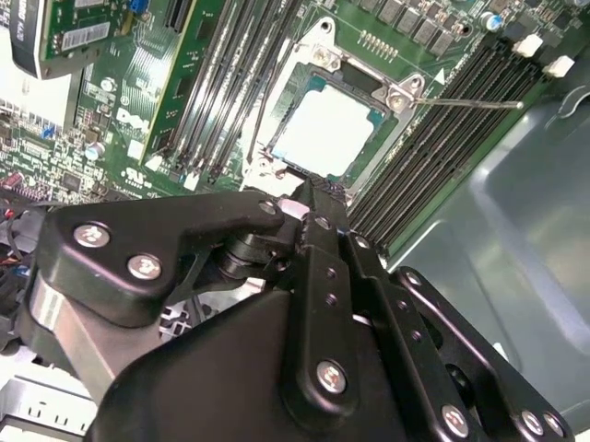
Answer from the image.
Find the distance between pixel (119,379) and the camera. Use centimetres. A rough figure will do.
It's about 5 centimetres away.
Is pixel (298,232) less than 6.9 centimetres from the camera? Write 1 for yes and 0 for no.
0
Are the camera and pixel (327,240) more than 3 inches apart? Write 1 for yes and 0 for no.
1
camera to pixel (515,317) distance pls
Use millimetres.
Approximately 157 millimetres.
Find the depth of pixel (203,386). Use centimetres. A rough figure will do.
It's roughly 6 centimetres from the lens.
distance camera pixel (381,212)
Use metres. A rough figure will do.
That's 0.24 metres.
